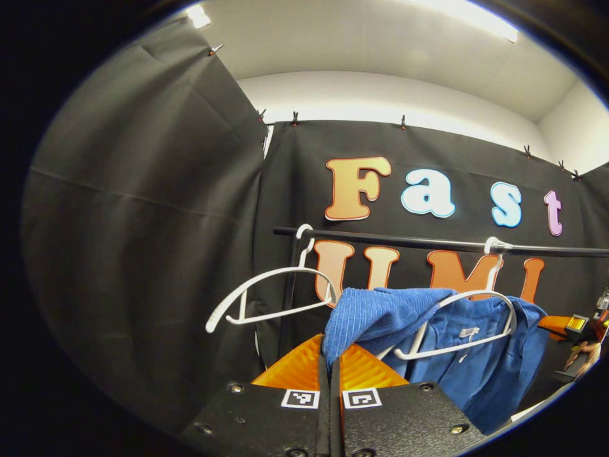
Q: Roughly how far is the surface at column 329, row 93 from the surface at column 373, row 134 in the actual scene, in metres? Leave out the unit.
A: 0.564
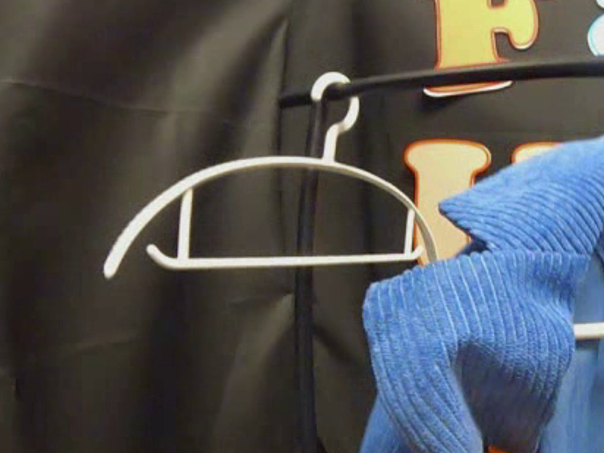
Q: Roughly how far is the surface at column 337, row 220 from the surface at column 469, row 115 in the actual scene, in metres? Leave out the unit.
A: 0.371
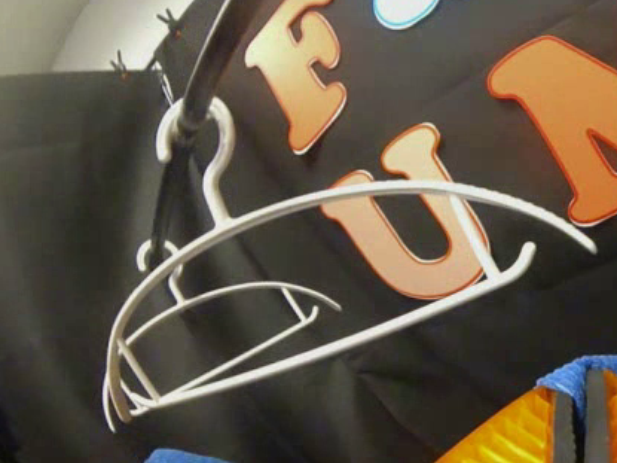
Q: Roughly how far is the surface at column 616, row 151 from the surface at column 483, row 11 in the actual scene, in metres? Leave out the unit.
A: 0.349
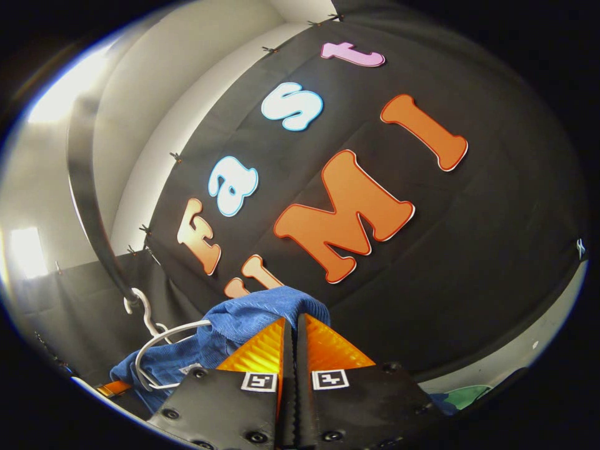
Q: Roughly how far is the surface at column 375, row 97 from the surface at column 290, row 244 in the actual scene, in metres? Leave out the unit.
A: 0.676
